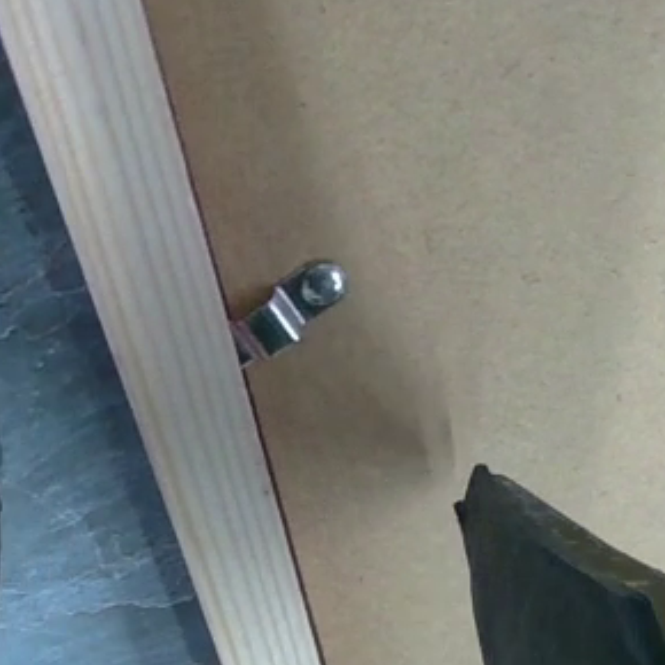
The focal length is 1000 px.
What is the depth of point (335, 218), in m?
0.143
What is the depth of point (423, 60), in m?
0.133
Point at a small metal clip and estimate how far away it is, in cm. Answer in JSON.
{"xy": [269, 331], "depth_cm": 14.9}
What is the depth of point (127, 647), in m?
0.182
